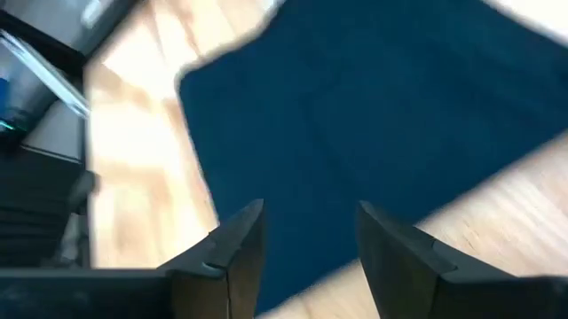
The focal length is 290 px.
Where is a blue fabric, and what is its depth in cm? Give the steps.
Location: (385, 97)
Edge pixels: (212, 194), (507, 18)
Size in pixels = √((507 − 212)² + (194 − 18)²) = 344 px
Physical size ≈ 23.9 cm
Depth = focal length × physical size ÷ size in pixels = 290 × 23.9 ÷ 344 = 20.1 cm
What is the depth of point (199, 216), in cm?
25.5
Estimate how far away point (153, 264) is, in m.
0.27
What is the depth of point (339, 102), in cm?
20.9
